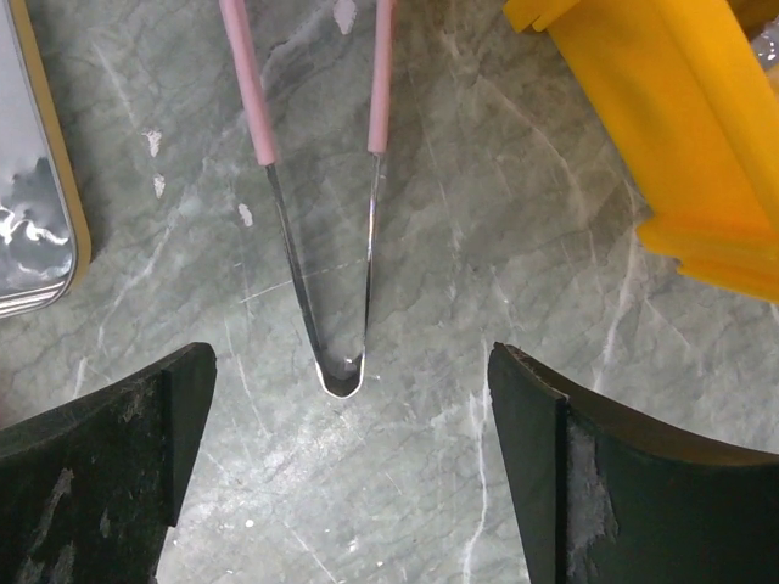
For a person standing where the camera is and facing the same way, which hand, right or left, is farther from the yellow bin at pixel (754, 231)? Answer: left
Which half of the photo, left or right, would you crop off to get rid of the part of the yellow bin at pixel (754, 231)? Answer: right
